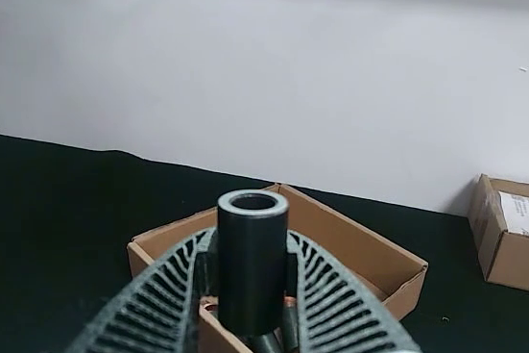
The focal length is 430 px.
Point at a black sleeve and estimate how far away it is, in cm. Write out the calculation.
Pixel: (252, 261)
Edges: (252, 189), (252, 337)
Size in the image = 337 - 189 = 148 px
True size: about 4.1 cm
Distance = focal length * true size / size in the image = 430 * 4.1 / 148 = 11.9 cm
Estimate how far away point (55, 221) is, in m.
0.447
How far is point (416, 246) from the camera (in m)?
0.417
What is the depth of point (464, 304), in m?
0.345
